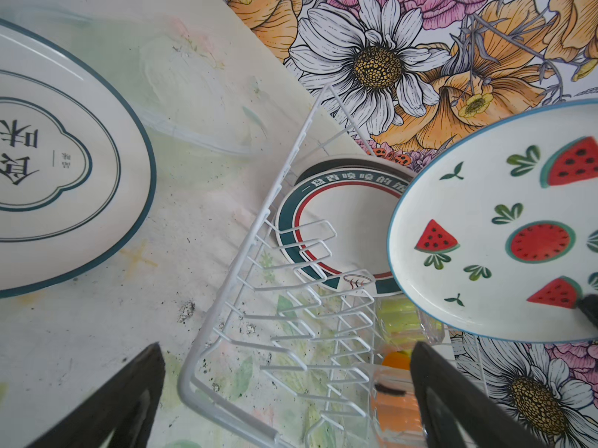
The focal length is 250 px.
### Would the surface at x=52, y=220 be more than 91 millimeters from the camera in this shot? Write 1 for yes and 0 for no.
1

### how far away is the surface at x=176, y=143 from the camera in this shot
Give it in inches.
10.2 inches

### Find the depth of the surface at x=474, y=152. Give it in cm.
18.7 centimeters

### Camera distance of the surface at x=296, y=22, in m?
0.449 meters

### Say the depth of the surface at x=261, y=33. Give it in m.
0.464 meters

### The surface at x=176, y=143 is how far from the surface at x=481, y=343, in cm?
86.9 centimeters

